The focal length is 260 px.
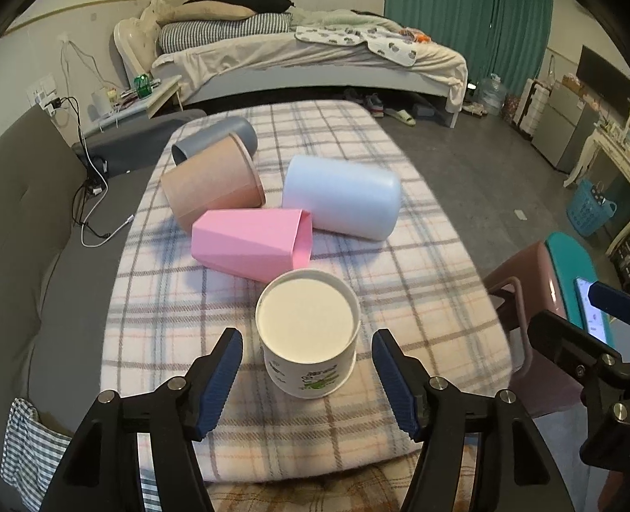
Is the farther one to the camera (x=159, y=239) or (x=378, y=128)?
(x=378, y=128)

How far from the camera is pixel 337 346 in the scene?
11.7cm

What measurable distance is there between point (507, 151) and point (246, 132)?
2.136 metres

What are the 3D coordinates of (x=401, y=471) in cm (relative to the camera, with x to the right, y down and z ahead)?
(6.8, 16.2, 13.5)

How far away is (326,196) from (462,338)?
17.6 cm

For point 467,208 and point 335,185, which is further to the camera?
point 467,208

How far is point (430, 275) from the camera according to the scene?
233 mm

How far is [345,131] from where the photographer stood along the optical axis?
15.59 inches

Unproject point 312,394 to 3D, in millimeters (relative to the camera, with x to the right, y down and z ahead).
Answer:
(-1, 95, 159)

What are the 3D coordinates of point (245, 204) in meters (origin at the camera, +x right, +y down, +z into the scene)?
(-0.068, -0.051, 0.242)

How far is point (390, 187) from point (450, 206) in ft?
3.327

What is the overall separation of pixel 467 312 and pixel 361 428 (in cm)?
14.3

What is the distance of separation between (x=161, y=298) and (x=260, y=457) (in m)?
0.170

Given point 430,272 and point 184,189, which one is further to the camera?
point 430,272

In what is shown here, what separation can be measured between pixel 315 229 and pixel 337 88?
178.0cm

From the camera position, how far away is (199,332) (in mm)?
198

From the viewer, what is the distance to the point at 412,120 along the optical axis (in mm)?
1509

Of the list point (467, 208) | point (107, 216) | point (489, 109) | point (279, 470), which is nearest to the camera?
point (279, 470)

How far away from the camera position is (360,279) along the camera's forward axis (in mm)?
231

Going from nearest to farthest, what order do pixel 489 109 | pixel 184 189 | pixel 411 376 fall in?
1. pixel 411 376
2. pixel 184 189
3. pixel 489 109

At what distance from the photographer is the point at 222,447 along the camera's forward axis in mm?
143

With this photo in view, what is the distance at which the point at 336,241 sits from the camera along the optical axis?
0.257m

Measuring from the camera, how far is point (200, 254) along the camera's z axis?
203 millimetres
